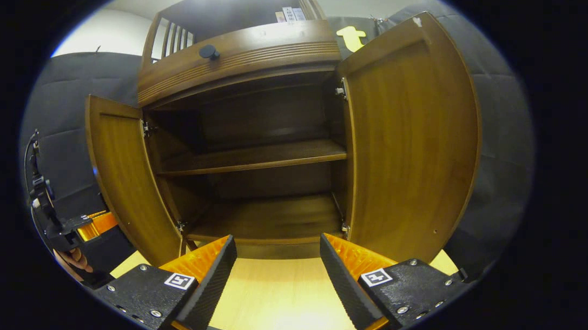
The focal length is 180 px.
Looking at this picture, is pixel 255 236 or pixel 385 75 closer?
pixel 385 75

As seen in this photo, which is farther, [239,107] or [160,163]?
[239,107]

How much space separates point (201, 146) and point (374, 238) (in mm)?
752

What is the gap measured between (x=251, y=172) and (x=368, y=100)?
0.650 m

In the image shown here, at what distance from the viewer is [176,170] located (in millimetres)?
429

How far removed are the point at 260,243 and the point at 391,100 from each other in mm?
541

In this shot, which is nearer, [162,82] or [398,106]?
[398,106]

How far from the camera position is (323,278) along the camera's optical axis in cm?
40.1

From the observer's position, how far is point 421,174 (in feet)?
0.521

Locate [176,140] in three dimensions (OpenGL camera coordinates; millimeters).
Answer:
(-429, 103, -521)

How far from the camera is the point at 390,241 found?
22.7 cm

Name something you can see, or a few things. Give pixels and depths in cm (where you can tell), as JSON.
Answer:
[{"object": "brown shoe cabinet", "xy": [237, 59], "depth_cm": 30.4}, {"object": "pale wooden floor", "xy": [275, 297]}, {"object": "round dark knob", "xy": [209, 51], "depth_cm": 26.6}, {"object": "bare shelf", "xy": [253, 156]}]

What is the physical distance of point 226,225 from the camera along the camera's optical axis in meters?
0.582

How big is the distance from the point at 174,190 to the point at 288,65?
55.5cm

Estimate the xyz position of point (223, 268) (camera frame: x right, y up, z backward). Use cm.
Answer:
(-4.9, -8.8, -9.8)

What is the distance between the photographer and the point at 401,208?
203mm

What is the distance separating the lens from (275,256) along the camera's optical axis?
53.0 cm

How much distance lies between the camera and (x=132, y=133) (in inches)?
12.17
